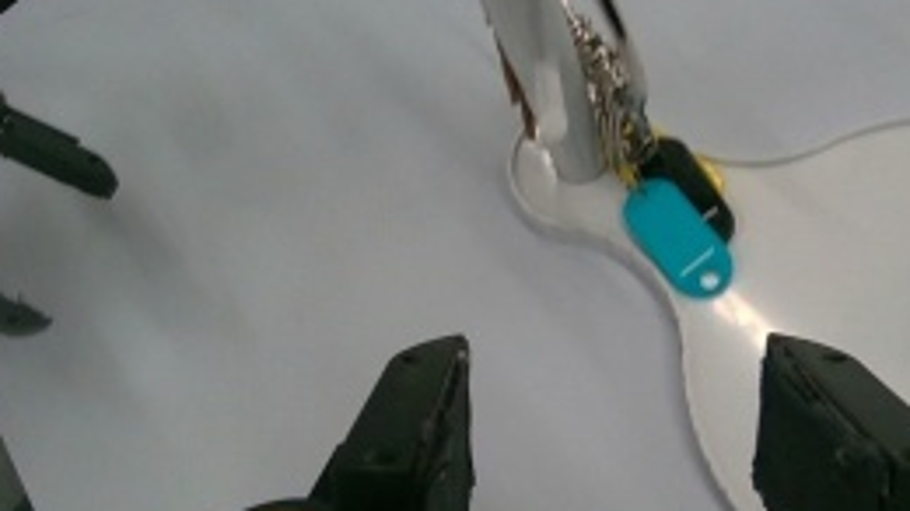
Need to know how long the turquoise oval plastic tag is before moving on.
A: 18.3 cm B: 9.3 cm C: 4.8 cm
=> C
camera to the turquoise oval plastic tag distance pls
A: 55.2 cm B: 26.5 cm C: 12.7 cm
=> B
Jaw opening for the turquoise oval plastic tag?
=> 2.3 cm.
